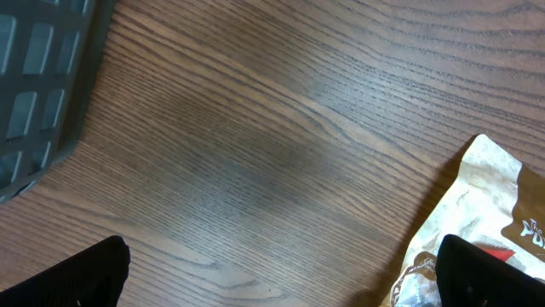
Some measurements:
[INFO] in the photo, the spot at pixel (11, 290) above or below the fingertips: below
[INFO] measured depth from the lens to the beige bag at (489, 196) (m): 0.19
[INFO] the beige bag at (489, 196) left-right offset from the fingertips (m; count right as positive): +0.15
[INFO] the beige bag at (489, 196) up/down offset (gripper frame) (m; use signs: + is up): -0.04
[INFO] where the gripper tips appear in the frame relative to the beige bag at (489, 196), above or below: below
